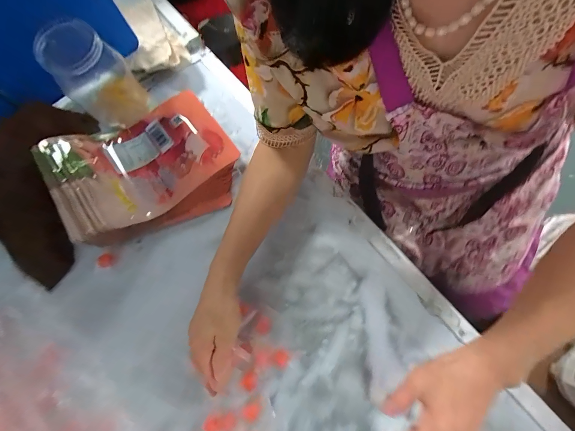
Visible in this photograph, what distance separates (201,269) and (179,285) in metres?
0.039

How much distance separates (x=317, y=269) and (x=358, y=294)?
6.9cm

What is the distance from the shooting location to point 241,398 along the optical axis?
1.197 feet

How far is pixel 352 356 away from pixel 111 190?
411 millimetres

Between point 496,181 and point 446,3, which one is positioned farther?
point 496,181

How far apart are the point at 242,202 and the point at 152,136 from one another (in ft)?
0.666

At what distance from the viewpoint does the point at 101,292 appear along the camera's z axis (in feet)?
1.238

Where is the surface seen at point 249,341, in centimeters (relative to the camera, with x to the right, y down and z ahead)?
(-5.4, 17.9, 38.3)

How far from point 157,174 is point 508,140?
17.57 inches

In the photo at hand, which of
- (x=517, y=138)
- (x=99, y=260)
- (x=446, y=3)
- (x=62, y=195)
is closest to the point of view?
(x=446, y=3)

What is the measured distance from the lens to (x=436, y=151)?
0.344 m

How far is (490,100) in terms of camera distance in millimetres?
216

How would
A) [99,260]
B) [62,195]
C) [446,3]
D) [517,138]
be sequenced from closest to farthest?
[446,3]
[517,138]
[62,195]
[99,260]

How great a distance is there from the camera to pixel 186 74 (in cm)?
49.8

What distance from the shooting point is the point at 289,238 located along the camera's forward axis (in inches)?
16.70

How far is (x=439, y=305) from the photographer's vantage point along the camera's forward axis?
15.44 inches

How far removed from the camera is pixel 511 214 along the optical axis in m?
0.419

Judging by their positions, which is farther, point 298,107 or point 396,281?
point 396,281

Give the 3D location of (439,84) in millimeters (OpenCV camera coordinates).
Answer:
(126, -108, 223)

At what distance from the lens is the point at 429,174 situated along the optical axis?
0.401m

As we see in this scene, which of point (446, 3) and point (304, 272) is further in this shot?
point (304, 272)

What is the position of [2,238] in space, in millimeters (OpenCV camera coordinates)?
(-378, 31, 359)

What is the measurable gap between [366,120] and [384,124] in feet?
0.081
